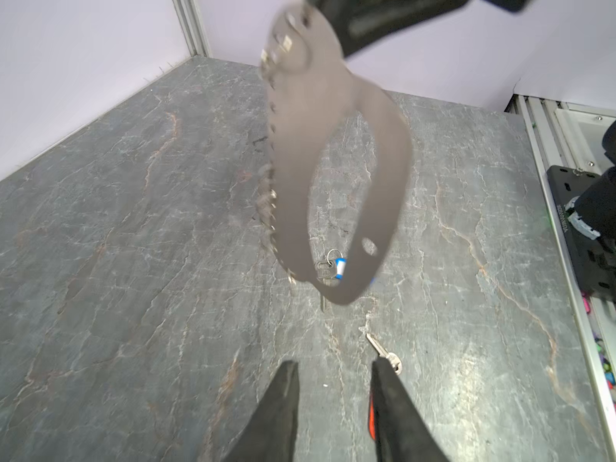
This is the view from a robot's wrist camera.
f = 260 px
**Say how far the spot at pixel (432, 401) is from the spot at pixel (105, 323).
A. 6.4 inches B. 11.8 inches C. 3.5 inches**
B

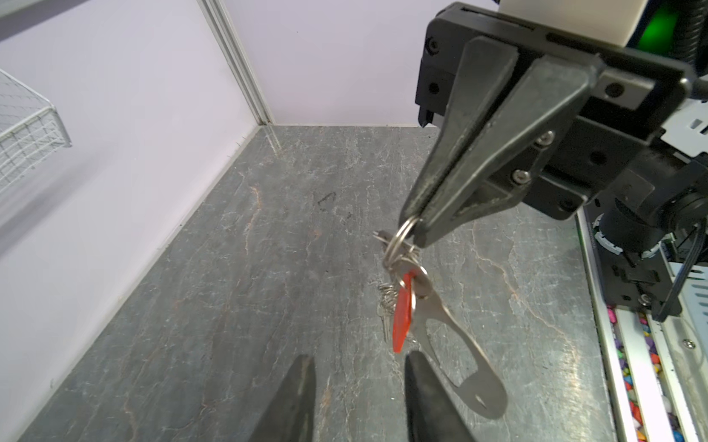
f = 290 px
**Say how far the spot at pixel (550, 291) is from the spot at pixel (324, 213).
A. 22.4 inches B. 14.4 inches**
B

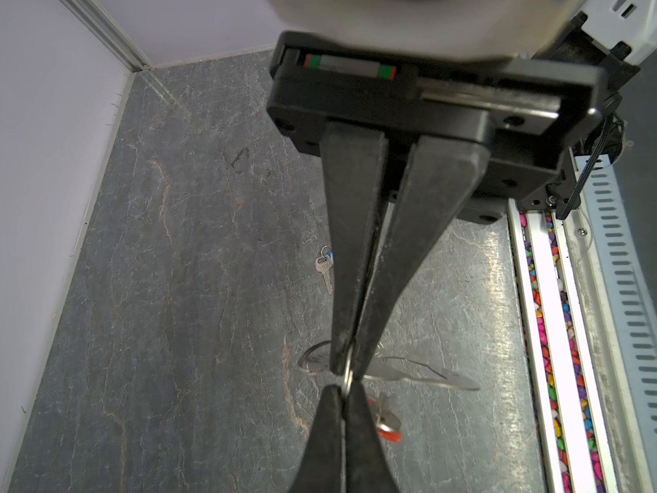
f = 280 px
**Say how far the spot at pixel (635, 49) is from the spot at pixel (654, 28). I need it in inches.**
0.6 inches

